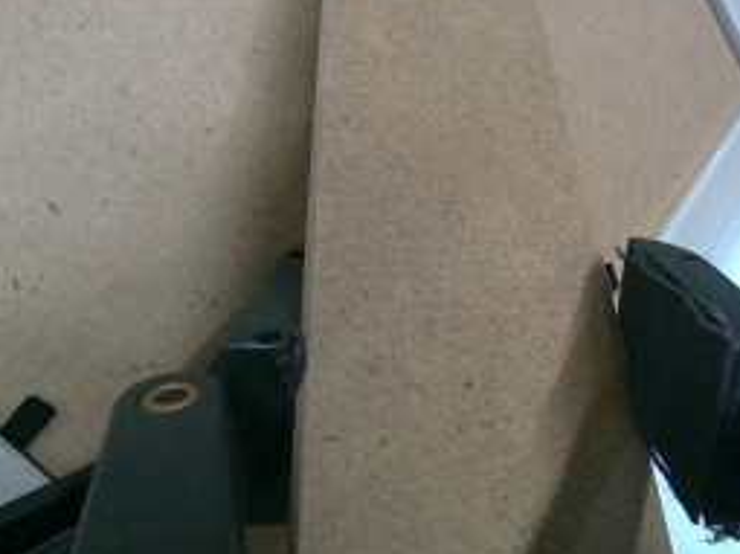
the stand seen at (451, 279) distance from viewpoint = 86 mm.
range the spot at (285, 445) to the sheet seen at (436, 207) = 39 mm.
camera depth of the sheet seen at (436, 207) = 91 mm.
